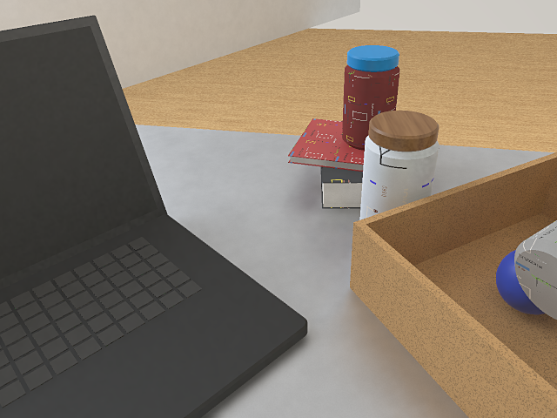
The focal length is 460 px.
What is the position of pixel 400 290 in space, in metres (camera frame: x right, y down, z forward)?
(0.094, 0.063, 0.354)

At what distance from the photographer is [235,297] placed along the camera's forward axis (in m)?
0.412

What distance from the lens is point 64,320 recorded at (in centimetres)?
39.8

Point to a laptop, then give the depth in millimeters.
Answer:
(68,247), 468 millimeters

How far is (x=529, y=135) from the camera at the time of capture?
2.334 m

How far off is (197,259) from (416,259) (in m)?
0.214

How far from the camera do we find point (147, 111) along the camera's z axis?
2801 mm

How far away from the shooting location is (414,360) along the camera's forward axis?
0.362 m

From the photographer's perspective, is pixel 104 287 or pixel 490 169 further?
pixel 490 169

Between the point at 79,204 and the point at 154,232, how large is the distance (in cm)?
7.9

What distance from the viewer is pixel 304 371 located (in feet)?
1.176

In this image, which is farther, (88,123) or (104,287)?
(88,123)

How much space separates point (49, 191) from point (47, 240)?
0.158ft

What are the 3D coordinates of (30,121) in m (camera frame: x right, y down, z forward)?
(-0.228, -0.081, 0.435)

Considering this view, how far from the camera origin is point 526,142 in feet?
7.446

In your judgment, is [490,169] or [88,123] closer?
[88,123]

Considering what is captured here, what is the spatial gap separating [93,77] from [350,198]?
0.300 m

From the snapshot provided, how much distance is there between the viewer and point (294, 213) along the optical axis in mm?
539

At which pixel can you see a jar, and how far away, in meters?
[398, 160], 0.399 meters
